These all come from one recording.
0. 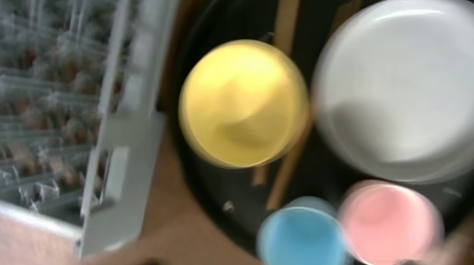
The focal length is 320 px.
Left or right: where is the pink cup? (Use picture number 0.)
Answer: Right
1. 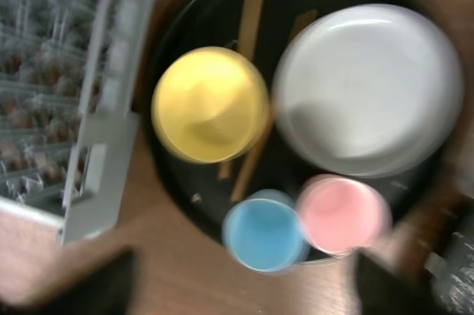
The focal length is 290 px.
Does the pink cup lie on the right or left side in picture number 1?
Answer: Right
